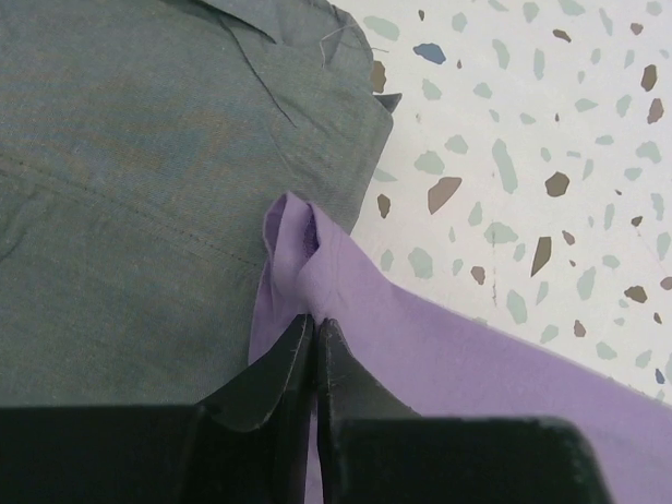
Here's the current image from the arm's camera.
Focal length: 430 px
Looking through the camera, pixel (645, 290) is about 27.1 cm away.
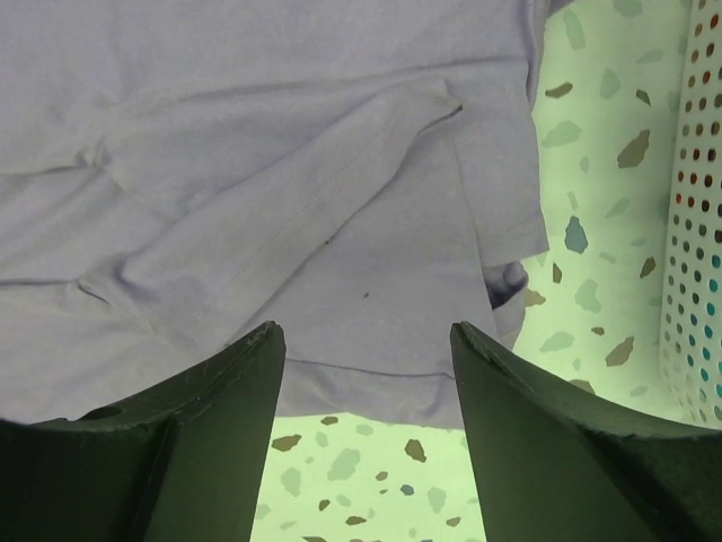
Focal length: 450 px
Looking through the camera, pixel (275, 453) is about 27.9 cm away.
